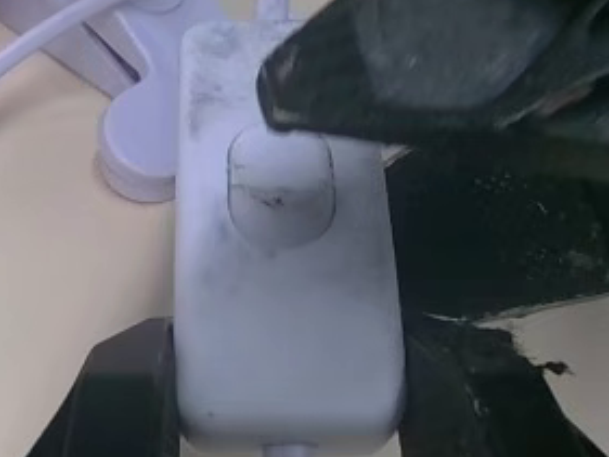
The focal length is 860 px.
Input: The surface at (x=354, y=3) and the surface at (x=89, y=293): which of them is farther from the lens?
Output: The surface at (x=89, y=293)
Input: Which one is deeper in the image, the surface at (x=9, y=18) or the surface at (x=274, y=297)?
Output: The surface at (x=9, y=18)
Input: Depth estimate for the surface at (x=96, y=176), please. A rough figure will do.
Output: Approximately 214 mm
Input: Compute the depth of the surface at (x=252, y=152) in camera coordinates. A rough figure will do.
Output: Approximately 95 mm
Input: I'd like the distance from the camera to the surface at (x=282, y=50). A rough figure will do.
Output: Approximately 88 mm
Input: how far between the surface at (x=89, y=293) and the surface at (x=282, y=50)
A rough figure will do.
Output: Approximately 119 mm
